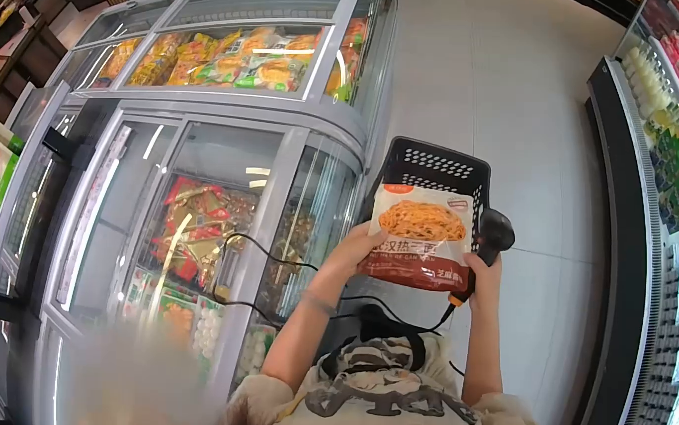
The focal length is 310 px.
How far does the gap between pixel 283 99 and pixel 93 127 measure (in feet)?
2.328

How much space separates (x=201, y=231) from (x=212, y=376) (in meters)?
0.638

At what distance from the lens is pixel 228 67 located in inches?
42.50

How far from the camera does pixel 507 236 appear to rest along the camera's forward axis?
0.419 metres

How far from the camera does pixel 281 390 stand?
344 mm

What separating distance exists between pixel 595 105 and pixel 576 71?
0.313 meters

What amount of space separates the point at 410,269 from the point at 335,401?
221 millimetres

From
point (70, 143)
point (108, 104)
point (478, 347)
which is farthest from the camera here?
point (108, 104)

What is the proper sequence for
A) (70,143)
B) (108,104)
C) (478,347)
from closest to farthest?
(478,347)
(70,143)
(108,104)

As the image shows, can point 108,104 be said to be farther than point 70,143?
Yes

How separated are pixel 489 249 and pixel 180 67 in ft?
4.909

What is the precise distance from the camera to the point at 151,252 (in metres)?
1.031

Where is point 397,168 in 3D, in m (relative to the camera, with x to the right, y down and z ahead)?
(0.239, -0.178, 1.232)

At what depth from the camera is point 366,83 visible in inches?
37.79

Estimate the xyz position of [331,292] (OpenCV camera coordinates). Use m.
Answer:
(-0.011, 0.115, 0.429)

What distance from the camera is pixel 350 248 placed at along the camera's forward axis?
457 millimetres

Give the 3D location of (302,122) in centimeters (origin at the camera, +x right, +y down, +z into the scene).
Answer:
(-8.3, -20.6, 67.8)

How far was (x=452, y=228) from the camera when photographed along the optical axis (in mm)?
474

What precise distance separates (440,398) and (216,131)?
0.762 meters

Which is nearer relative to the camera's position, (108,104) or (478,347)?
(478,347)

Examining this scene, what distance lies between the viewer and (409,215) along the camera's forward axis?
497 mm

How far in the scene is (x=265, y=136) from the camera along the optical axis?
27.58 inches
